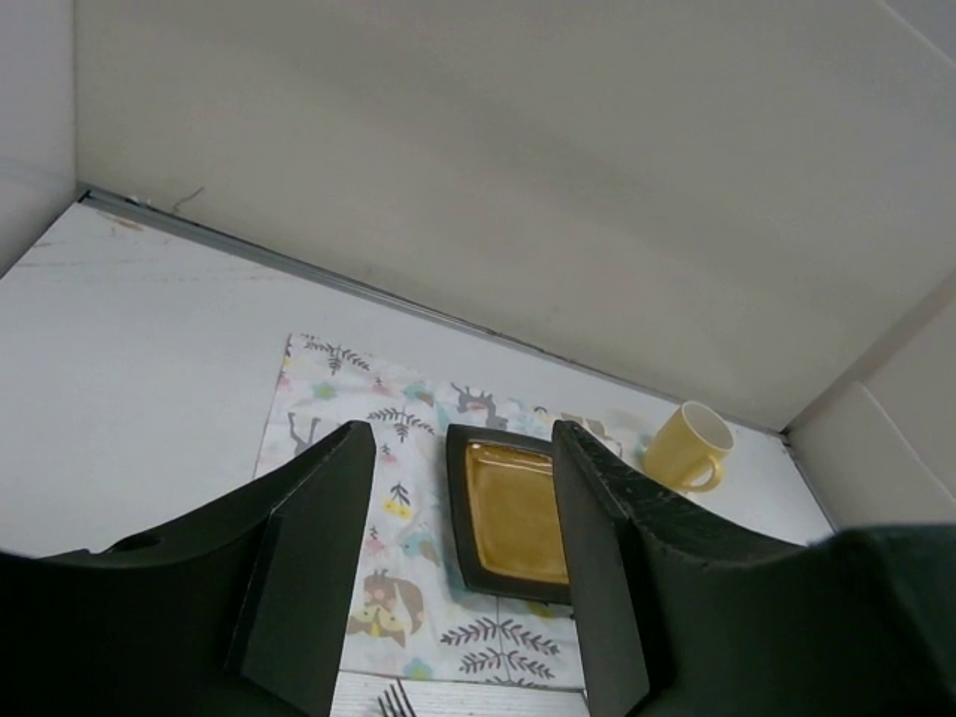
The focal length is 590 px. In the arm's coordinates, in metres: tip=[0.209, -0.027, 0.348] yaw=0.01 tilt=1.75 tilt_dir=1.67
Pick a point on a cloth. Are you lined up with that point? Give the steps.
Cloth: pixel (420, 626)
Spot straight below the gripper: below the picture
Error right in the picture ≈ 0.115 m
Error up in the picture ≈ 0.128 m
Picture right, in the arm's axes = (cos(yaw), sin(yaw)) = (cos(0.01), sin(0.01)) = (1.000, 0.010)
Picture up, in the arm's axes = (-sin(yaw), cos(yaw)) = (-0.010, 1.000)
Move = error right × picture right + error up × picture up = 0.115 × (1.000, 0.010) + 0.128 × (-0.010, 1.000) = (0.114, 0.129) m
New position = tip + move = (0.209, -0.027) + (0.114, 0.129) = (0.323, 0.102) m
Length of the move = √(0.114² + 0.129²) = 0.172 m
Lined up (within 0.02 m)? 0.172 ≥ 0.02, so no
